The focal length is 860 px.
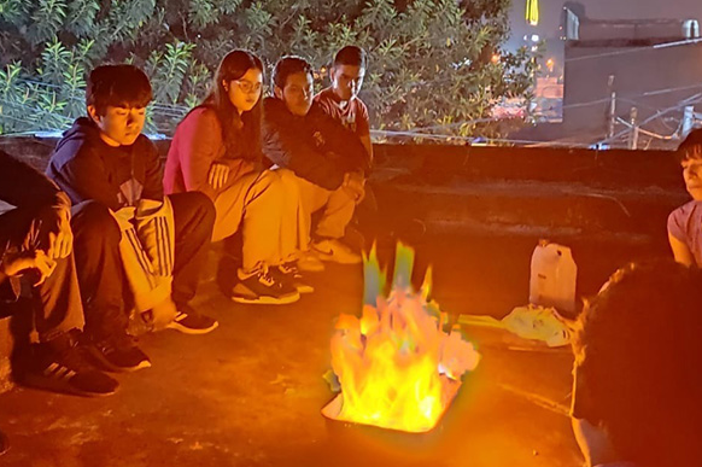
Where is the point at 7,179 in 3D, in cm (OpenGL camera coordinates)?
(-158, 25, -385)

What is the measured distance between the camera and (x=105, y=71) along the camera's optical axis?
452cm

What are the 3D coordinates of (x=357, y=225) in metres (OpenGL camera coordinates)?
(0.05, 0.08, -7.38)

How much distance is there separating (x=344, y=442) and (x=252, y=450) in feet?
1.30

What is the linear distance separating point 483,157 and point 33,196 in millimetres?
5777

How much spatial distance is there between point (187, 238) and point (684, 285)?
12.6 ft

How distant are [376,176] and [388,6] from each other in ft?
13.0

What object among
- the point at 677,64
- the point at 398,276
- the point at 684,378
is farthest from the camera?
the point at 677,64

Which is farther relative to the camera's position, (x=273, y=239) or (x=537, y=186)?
(x=537, y=186)

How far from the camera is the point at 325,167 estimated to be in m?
6.24

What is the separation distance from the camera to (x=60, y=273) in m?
4.00

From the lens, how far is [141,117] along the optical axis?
4665 mm

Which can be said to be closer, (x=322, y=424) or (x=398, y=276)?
(x=322, y=424)

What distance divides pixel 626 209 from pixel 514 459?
407cm

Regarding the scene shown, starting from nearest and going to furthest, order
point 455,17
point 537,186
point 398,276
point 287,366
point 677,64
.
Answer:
point 287,366
point 398,276
point 537,186
point 455,17
point 677,64

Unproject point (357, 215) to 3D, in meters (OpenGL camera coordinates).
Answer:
(0.05, 0.16, -7.41)

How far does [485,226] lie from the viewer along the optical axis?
297 inches

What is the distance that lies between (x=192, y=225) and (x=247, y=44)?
591 centimetres

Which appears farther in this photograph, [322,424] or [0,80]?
[0,80]

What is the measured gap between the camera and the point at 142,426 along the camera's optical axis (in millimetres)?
3741

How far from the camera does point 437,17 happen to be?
39.1ft

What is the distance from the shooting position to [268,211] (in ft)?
19.1

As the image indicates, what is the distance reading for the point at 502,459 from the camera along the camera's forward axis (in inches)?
143
